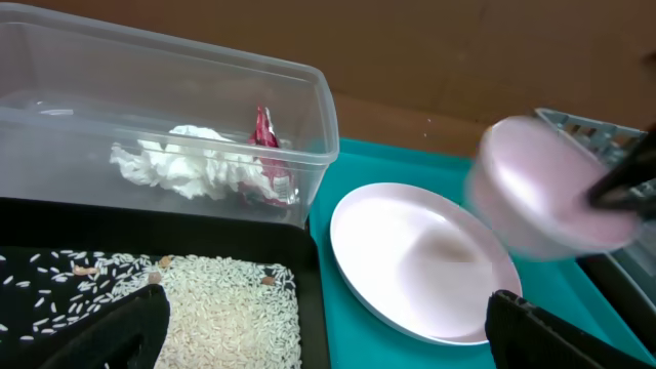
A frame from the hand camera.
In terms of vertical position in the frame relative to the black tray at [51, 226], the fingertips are further down.
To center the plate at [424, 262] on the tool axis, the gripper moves 9.2 cm to the right and 13.5 cm down.
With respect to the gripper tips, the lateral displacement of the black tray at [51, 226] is 19.8 cm to the left.
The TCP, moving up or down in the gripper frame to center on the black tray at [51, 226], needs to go 5.7 cm down.
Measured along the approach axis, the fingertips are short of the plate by 18.4 cm.
